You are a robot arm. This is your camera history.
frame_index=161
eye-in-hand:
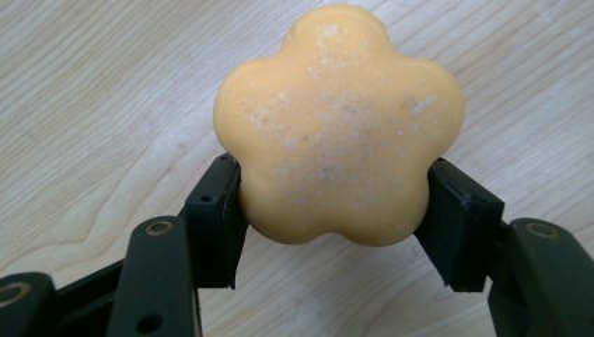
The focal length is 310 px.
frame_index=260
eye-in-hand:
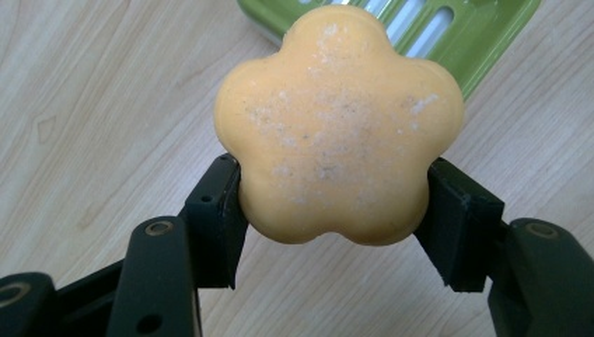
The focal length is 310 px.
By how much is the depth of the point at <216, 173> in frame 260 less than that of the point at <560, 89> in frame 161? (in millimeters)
41mm.
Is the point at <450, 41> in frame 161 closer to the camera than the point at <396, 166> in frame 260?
Nope.
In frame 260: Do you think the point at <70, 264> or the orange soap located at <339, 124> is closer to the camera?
The orange soap located at <339, 124>.
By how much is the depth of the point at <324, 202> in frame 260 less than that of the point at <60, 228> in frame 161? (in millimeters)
79mm.
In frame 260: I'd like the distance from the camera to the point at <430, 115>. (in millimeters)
Roughly 60mm.
